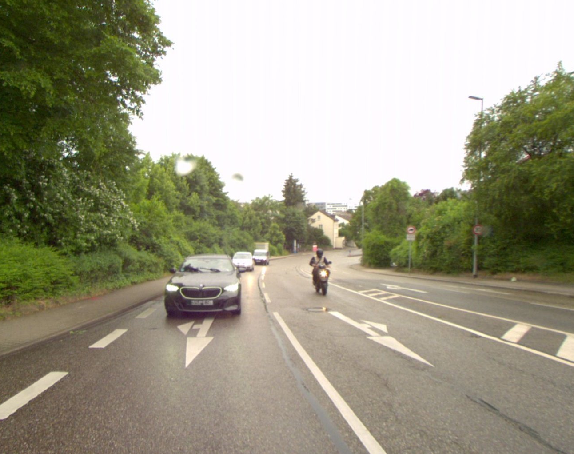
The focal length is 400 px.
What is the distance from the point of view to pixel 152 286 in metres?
16.1

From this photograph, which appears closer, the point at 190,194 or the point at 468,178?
the point at 468,178

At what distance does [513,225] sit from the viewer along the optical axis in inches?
920

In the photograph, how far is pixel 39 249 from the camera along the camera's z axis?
11136 millimetres

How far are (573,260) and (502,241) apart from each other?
473 cm

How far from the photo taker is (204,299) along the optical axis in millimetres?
9035

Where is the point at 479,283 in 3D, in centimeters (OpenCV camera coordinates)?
(942, 297, 2216)

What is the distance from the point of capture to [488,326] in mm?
9302

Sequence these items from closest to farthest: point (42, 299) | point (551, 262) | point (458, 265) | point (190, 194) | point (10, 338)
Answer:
point (10, 338) → point (42, 299) → point (551, 262) → point (458, 265) → point (190, 194)

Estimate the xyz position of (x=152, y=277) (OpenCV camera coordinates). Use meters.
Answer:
(-6.43, 2.35, 18.02)

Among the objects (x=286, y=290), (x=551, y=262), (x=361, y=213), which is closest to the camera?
(x=286, y=290)

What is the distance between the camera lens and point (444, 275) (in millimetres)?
29009

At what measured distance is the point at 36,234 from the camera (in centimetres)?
1143

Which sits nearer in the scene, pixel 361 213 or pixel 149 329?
pixel 149 329

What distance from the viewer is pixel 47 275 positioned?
9682 mm

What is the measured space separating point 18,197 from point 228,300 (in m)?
7.84

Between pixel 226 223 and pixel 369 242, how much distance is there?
72.5 ft

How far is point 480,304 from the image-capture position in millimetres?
13263

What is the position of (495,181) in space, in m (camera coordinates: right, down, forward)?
(9.56, -2.04, 21.23)

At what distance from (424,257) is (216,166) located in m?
39.5

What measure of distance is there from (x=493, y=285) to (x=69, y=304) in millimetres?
18944

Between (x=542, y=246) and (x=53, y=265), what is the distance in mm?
22179
